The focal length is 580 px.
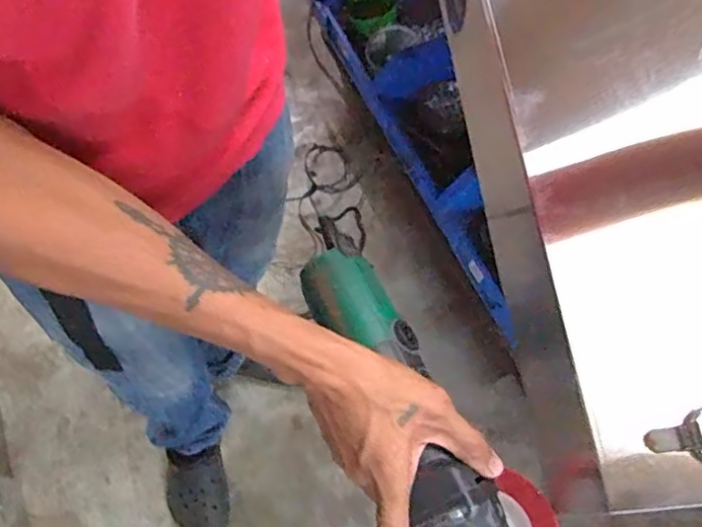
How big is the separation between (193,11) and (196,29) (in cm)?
1.2

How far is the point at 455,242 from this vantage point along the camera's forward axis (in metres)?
1.086

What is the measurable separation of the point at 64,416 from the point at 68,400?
0.111ft

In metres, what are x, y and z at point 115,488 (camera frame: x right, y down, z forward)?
(-0.456, 0.434, 1.090)

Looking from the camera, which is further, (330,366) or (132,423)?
(132,423)

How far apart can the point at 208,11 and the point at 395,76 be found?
0.996 meters

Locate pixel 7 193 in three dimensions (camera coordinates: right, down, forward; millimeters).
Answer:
(-179, -36, 300)

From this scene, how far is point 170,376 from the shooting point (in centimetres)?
68.4

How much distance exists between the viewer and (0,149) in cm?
30.8

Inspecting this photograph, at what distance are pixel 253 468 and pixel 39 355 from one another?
0.510 meters

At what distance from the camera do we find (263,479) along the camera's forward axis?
1.094 metres

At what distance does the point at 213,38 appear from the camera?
340 millimetres

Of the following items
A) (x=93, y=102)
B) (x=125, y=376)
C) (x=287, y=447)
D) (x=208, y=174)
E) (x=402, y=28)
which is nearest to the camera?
(x=93, y=102)

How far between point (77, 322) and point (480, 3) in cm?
46.6

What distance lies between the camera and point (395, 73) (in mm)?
1270

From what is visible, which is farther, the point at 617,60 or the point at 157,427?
the point at 157,427

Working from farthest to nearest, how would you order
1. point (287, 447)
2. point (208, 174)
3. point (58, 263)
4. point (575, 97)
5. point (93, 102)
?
point (287, 447)
point (208, 174)
point (575, 97)
point (93, 102)
point (58, 263)

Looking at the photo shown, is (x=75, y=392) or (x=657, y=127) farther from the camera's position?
(x=75, y=392)

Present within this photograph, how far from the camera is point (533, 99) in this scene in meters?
0.437

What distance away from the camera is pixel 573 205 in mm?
402

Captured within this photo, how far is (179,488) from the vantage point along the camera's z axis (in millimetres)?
1061

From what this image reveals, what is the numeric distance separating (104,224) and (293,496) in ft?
2.920

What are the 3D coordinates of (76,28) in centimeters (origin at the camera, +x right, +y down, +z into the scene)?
(-13.7, -11.6, 29.4)
